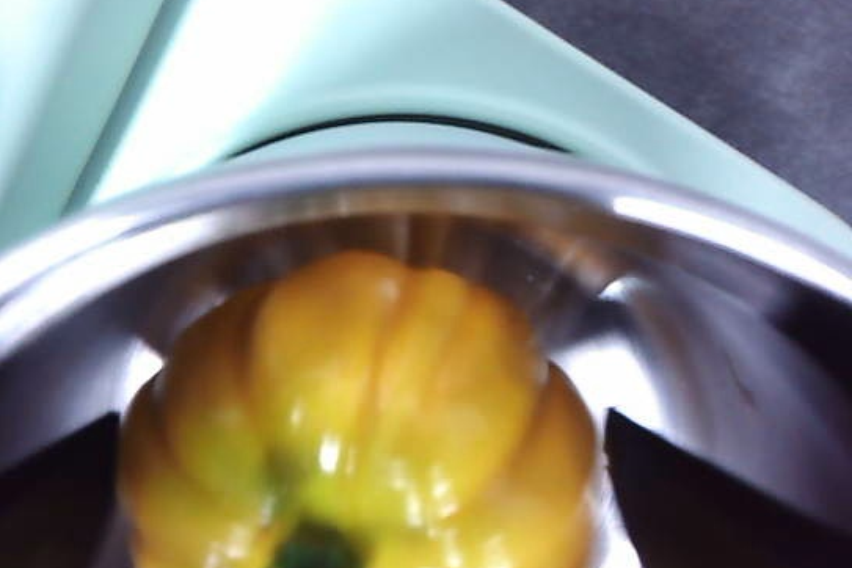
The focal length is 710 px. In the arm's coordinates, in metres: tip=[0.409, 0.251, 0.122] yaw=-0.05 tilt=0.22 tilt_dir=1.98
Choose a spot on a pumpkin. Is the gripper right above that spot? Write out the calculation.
Pumpkin: pixel (366, 361)
Spot straight below the gripper: (368, 432)
Error right in the picture ≈ 0.001 m
Error up in the picture ≈ 0.021 m
Picture right, in the arm's axes = (cos(yaw), sin(yaw)) = (cos(-0.05), sin(-0.05)) = (0.999, -0.050)
Picture up, in the arm's axes = (-sin(yaw), cos(yaw)) = (0.050, 0.999)
Move = error right * picture right + error up * picture up = 0.001 * (0.999, -0.050) + 0.021 * (0.050, 0.999) = (0.002, 0.021) m
Goal = tip + move = (0.409, 0.251) + (0.002, 0.021) = (0.411, 0.272) m
Distance to move = sqrt(0.002^2 + 0.021^2) = 0.021 m
Lined up (within 0.02 m)? 0.021 >= 0.02, so no
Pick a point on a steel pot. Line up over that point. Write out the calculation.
Steel pot: pixel (366, 178)
Spot straight below the gripper: (368, 432)
Error right in the picture ≈ -0.003 m
Error up in the picture ≈ 0.043 m
Picture right, in the arm's axes = (cos(yaw), sin(yaw)) = (cos(-0.05), sin(-0.05)) = (0.999, -0.050)
Picture up, in the arm's axes = (-sin(yaw), cos(yaw)) = (0.050, 0.999)
Move = error right * picture right + error up * picture up = -0.003 * (0.999, -0.050) + 0.043 * (0.050, 0.999) = (-0.001, 0.043) m
Goal = tip + move = (0.409, 0.251) + (-0.001, 0.043) = (0.408, 0.294) m
Distance to move = sqrt((-0.001)^2 + 0.043^2) = 0.043 m
Lined up already (within 0.02 m)? 0.043 >= 0.02, so no
